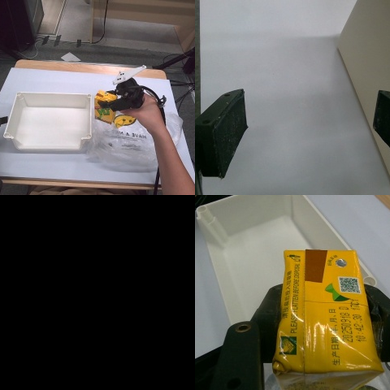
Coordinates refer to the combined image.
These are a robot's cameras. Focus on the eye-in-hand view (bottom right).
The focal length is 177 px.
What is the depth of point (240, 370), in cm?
5.1
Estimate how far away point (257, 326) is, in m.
0.070
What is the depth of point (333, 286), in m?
0.086
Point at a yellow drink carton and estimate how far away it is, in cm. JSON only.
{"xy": [323, 313], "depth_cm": 7.9}
